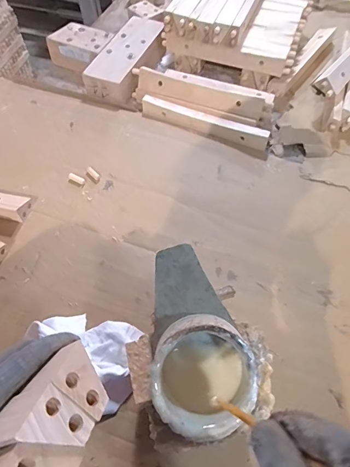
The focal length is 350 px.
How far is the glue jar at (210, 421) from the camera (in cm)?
30.2
